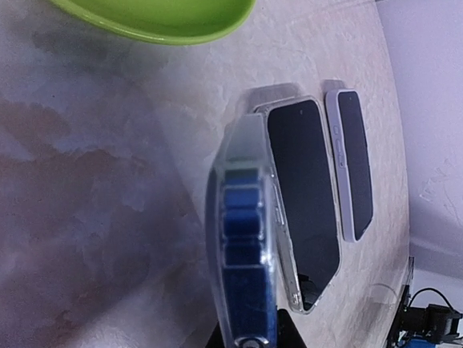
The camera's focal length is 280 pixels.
Please give the horizontal and the vertical move that line up the jaws with the phone case at column 243, row 252. A rough figure will do. Reply in plain English.
=> Shift 0 centimetres left and 5 centimetres up.
Could you estimate how far the phone case at column 243, row 252 is from the camera? A rough figure will do. Reply in plain English.
=> 6 centimetres, roughly.
